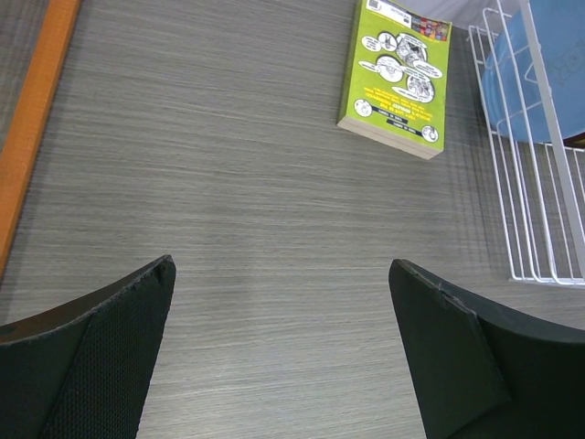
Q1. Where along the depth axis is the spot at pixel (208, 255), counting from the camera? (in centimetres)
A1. 33.0

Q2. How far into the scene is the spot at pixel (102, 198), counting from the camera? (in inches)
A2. 12.3

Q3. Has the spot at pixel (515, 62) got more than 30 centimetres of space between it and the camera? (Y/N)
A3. Y

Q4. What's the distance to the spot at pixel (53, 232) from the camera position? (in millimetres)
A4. 292

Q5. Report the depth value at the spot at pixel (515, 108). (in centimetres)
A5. 45.4

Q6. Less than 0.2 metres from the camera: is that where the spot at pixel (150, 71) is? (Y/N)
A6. N

